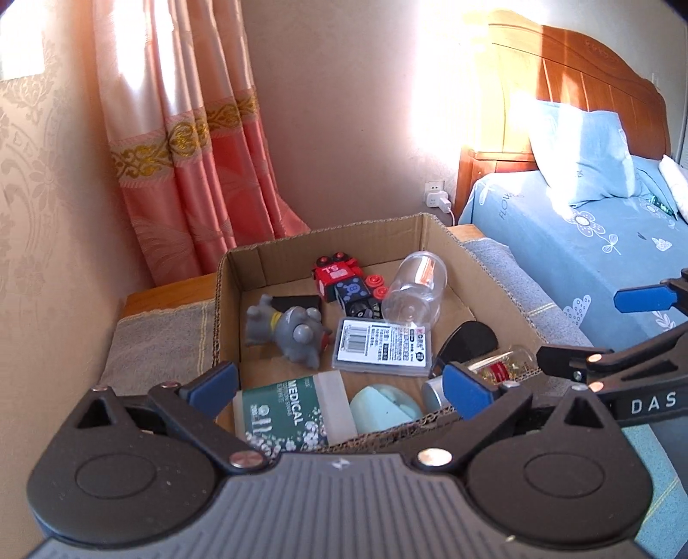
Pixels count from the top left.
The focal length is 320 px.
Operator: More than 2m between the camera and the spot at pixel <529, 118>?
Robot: no
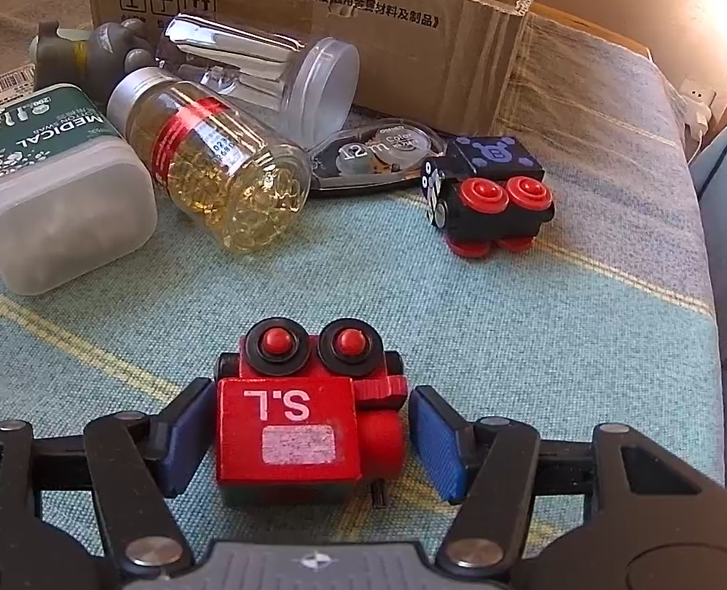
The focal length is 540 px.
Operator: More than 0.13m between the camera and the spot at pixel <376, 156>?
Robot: yes
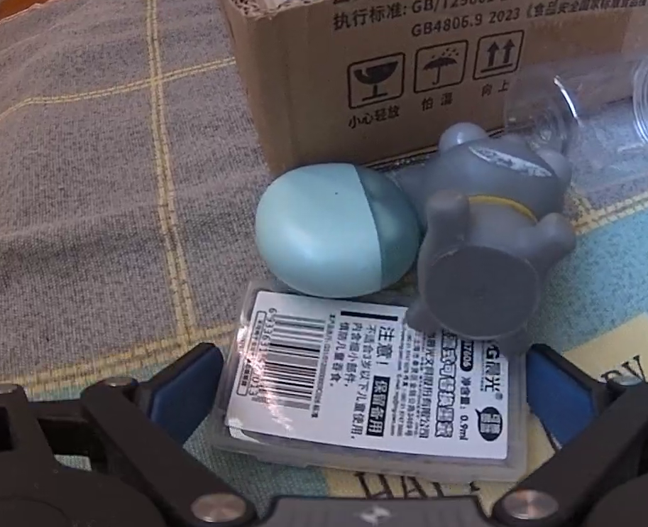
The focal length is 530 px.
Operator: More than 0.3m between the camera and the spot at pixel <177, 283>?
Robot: no
